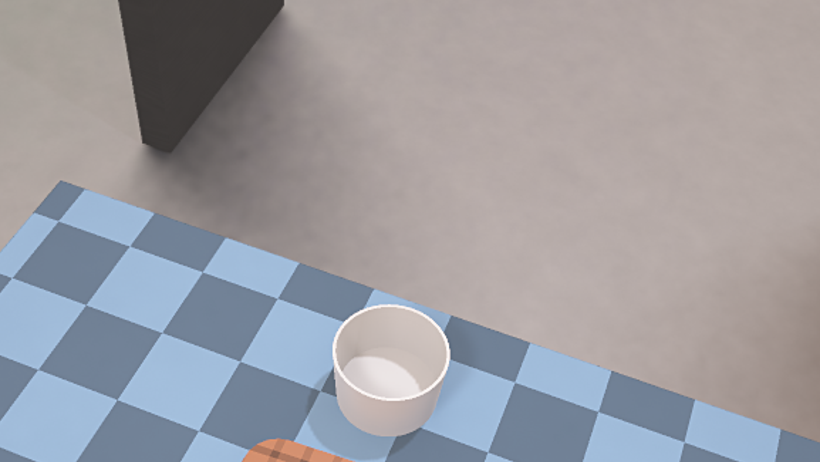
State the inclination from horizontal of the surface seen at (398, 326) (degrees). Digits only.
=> 86
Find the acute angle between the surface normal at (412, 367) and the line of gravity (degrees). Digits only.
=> 0
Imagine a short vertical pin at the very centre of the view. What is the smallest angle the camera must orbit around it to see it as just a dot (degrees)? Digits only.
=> 42
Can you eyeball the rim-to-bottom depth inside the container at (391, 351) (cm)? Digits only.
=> 3
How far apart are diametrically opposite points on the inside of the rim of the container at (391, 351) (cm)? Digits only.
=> 5
